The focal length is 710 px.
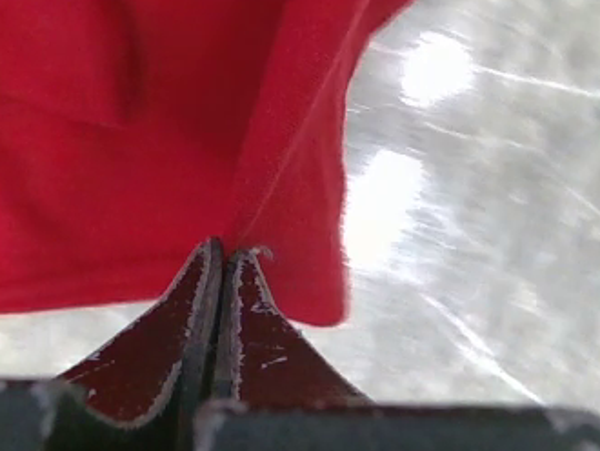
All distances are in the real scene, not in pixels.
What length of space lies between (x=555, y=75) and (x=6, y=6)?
18.3cm

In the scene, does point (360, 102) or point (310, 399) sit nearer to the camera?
point (310, 399)

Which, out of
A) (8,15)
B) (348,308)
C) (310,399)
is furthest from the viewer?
(348,308)

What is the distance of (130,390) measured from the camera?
76 mm

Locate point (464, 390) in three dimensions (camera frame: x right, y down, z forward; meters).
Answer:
(0.064, 0.064, 0.286)

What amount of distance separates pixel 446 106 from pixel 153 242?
0.112 metres

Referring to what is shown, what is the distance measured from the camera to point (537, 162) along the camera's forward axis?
10.09 inches

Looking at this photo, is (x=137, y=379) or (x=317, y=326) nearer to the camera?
(x=137, y=379)

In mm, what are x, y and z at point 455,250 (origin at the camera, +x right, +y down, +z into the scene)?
(57, 9, 265)

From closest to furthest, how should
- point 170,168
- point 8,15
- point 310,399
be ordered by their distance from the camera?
point 310,399 → point 8,15 → point 170,168

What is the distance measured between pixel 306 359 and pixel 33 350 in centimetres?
20.4

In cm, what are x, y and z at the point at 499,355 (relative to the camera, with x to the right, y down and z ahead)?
(7.6, 5.0, 28.2)

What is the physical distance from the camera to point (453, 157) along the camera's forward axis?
0.253m

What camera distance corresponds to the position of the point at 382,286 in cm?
26.8

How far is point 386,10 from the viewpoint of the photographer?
22.7cm

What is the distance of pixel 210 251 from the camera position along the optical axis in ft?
0.459

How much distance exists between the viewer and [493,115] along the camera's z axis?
249 mm

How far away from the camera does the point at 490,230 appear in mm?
264

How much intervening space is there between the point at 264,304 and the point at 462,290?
0.174 meters

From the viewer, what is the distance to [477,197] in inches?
10.19

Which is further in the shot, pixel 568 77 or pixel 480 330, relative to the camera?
pixel 480 330

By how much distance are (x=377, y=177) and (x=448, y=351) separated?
0.076 m

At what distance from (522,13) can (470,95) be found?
0.032 metres
